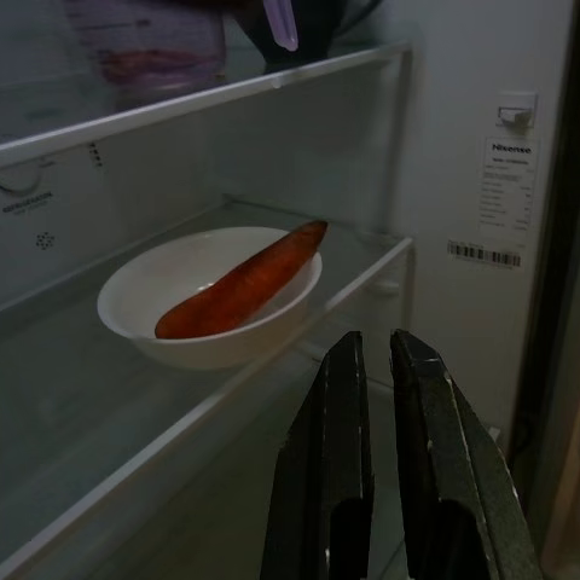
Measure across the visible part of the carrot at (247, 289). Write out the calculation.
Physical size ≈ 3.3 cm
Edges: (234, 268), (261, 309)
Apparent size = √((261 − 234)² + (309 − 268)²) = 49 px
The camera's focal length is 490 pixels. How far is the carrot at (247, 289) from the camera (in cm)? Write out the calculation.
Distance from the camera = focal length × physical size ÷ apparent size = 490 × 3.3 ÷ 49 = 33.0 cm
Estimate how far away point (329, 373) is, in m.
0.092
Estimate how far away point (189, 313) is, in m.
0.314
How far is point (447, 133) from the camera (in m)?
0.409
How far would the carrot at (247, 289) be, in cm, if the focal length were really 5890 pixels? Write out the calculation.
Distance from the camera = focal length × physical size ÷ apparent size = 5890 × 3.3 ÷ 49 = 396.7 cm
